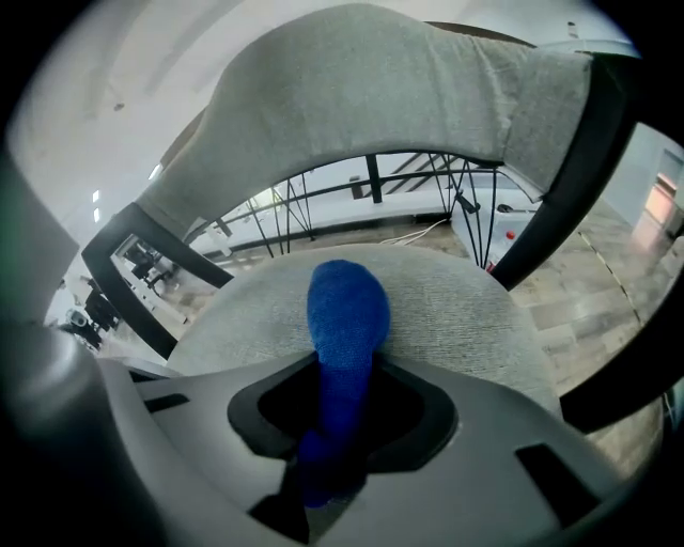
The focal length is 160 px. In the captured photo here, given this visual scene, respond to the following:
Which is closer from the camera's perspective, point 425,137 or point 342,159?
point 425,137

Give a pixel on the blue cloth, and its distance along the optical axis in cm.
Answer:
[346,310], 10.0 cm

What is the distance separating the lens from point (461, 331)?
9.8cm

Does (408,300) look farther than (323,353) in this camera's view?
Yes

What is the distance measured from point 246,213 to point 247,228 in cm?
16.4

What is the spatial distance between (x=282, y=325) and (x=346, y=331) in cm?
8.0

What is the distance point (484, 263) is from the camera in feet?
1.606

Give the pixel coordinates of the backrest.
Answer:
(354, 96)

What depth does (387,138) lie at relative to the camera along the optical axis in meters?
0.169

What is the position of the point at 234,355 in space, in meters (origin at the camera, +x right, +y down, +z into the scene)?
(-0.105, 0.080, 0.130)

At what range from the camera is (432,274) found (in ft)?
0.476

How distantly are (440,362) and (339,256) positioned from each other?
6.10 inches

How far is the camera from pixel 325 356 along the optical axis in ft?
0.287

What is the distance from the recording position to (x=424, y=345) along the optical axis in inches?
3.94

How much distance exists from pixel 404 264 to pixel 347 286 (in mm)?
85

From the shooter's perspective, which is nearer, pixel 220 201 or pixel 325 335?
pixel 325 335

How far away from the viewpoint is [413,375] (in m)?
0.066

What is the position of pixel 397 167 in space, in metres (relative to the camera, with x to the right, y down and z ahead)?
(0.758, -1.482, 1.972)

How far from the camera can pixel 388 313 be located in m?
0.108
